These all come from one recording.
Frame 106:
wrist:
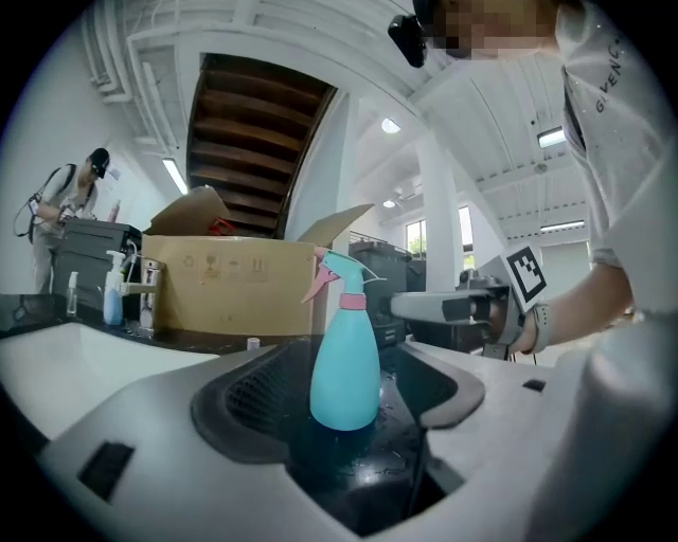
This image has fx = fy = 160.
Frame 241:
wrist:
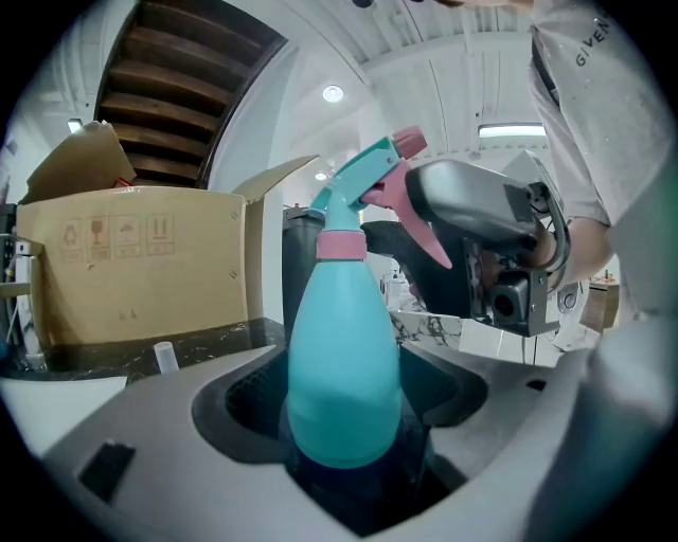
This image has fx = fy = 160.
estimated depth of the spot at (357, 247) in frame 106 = 104.6 cm
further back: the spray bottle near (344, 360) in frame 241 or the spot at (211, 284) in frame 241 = the spot at (211, 284) in frame 241
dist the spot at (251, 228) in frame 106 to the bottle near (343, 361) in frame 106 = 247.6 cm
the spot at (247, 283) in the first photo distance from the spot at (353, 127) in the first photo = 125.4 cm
